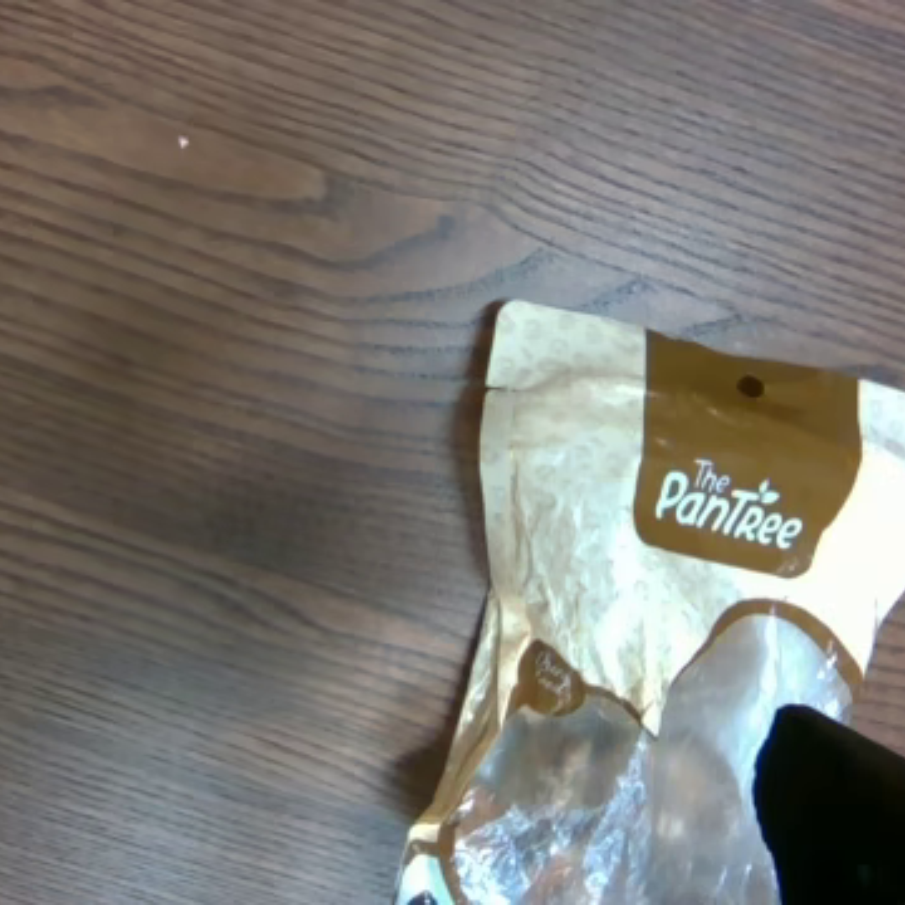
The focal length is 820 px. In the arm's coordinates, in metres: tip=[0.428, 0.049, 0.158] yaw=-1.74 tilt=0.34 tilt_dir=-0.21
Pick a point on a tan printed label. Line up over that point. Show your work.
Tan printed label: at (752, 438)
Spot straight below the gripper: (348, 501)
Gap right in the picture ≈ 0.113 m
Gap up in the picture ≈ 0.023 m
Picture right, in the arm's axes = (cos(yaw), sin(yaw)) = (cos(-1.74), sin(-1.74)) = (-0.168, -0.986)
Picture up, in the arm's axes = (-sin(yaw), cos(yaw)) = (0.986, -0.168)
Move = gap right × picture right + gap up × picture up = 0.113 × (-0.168, -0.986) + 0.023 × (0.986, -0.168) = (0.004, -0.115) m
Target = tip + move = (0.428, 0.049) + (0.004, -0.115) = (0.432, -0.066) m
Length of the move = √(0.004² + (-0.115)²) = 0.115 m
Lined up before the move (within 0.02 m)? 0.115 ≥ 0.02, so no
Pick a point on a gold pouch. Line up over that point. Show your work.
Gold pouch: at (720, 488)
Spot straight below the gripper: (348, 501)
Gap right in the picture ≈ 0.103 m
Gap up in the picture ≈ 0.009 m
Picture right, in the arm's axes = (cos(yaw), sin(yaw)) = (cos(-1.74), sin(-1.74)) = (-0.168, -0.986)
Picture up, in the arm's axes = (-sin(yaw), cos(yaw)) = (0.986, -0.168)
Move = gap right × picture right + gap up × picture up = 0.103 × (-0.168, -0.986) + 0.009 × (0.986, -0.168) = (-0.008, -0.103) m
Target = tip + move = (0.428, 0.049) + (-0.008, -0.103) = (0.420, -0.054) m
Length of the move = √((-0.008)² + (-0.103)²) = 0.103 m
Lined up before the move (within 0.02 m)? 0.103 ≥ 0.02, so no
